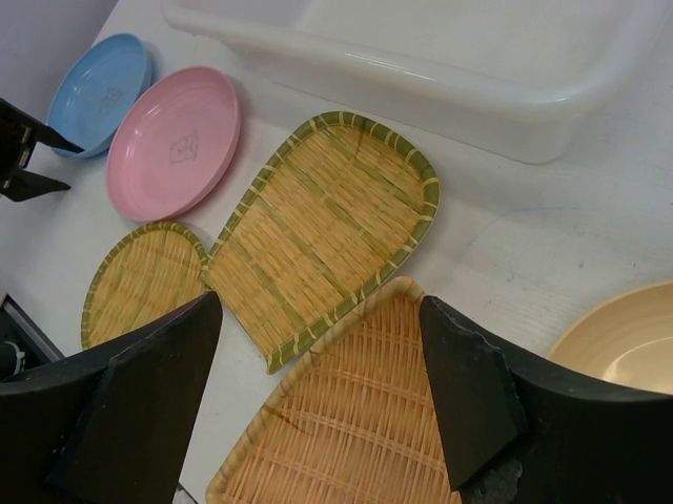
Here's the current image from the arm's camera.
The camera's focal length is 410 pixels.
Input: Would the round tray near x=142, y=285 be more than 1 m from the camera in this shot?
Output: No
Input: Could you figure out which of the fan-shaped tray near x=368, y=421 and the rectangular tray near x=327, y=221 is farther away?
Output: rectangular tray
Input: Using depth, how far is the round tray near x=142, y=285 from the surface at x=399, y=148? Answer in m.
Output: 0.308
Input: What's the camera depth reading for the surface at x=568, y=284? Answer in m.
Output: 0.282
Input: Which object, the surface at x=113, y=429 or the surface at x=399, y=148, has more distance to the camera?
Output: surface at x=399, y=148
Input: distance from camera to the surface at x=169, y=391? Answer in m.
Output: 0.103
